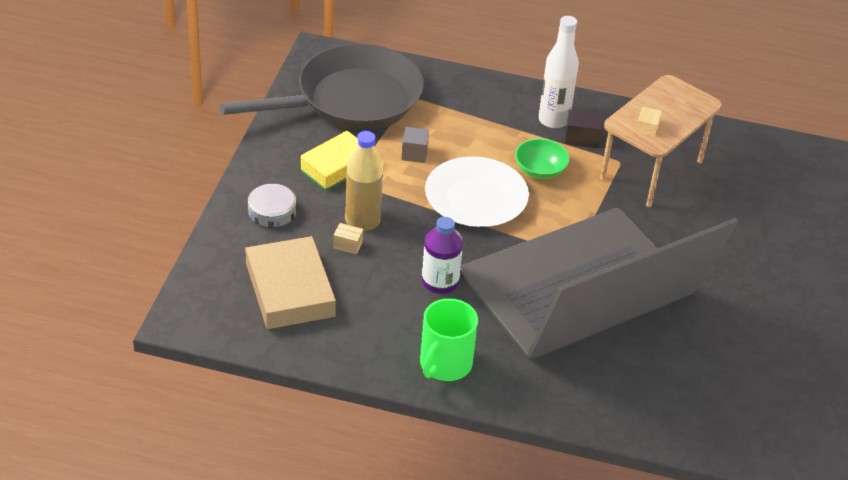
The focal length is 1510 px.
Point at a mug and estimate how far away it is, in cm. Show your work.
Pixel: (448, 339)
Edge pixels: (444, 380), (452, 299)
Size in the image = √((452 − 444)² + (380 − 299)²) = 81 px
Real size ≈ 13.2 cm
Depth = focal length × real size / size in the image = 1510 × 13.2 / 81 = 246.1 cm
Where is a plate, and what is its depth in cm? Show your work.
Pixel: (476, 191)
Edge pixels: (426, 191), (527, 191)
Size in the image = 527 − 426 = 101 px
Real size ≈ 18.4 cm
Depth = focal length × real size / size in the image = 1510 × 18.4 / 101 = 275.1 cm
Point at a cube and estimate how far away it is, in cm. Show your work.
Pixel: (415, 145)
Edge pixels: (413, 161), (416, 128)
Size in the image = √((416 − 413)² + (161 − 128)²) = 33 px
Real size ≈ 6.3 cm
Depth = focal length × real size / size in the image = 1510 × 6.3 / 33 = 288.3 cm
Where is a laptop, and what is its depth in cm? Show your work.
Pixel: (597, 297)
Edge pixels: (492, 314), (737, 222)
Size in the image = √((737 − 492)² + (314 − 222)²) = 262 px
Real size ≈ 43.2 cm
Depth = focal length × real size / size in the image = 1510 × 43.2 / 262 = 249.0 cm
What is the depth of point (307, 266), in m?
2.555
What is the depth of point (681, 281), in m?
2.537
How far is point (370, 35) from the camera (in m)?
4.552
